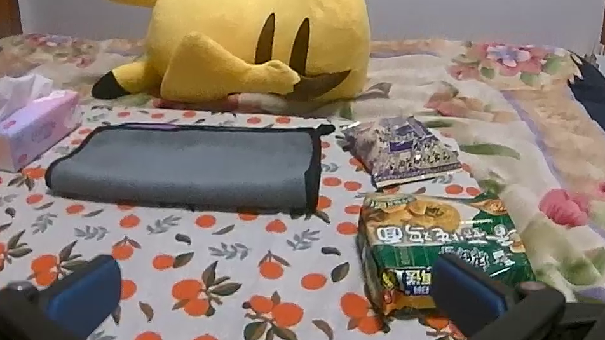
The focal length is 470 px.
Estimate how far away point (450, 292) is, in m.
0.115
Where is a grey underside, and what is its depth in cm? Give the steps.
Position in the image: (232, 168)
Opposite edges: (54, 165), (306, 169)
Size in the image = √((306 − 54)² + (169 − 165)²) = 252 px
Actual size ≈ 28.8 cm
Distance from the camera = focal length × actual size ÷ size in the image = 470 × 28.8 ÷ 252 = 53.7 cm
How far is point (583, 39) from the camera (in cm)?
162.2
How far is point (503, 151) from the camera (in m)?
0.617
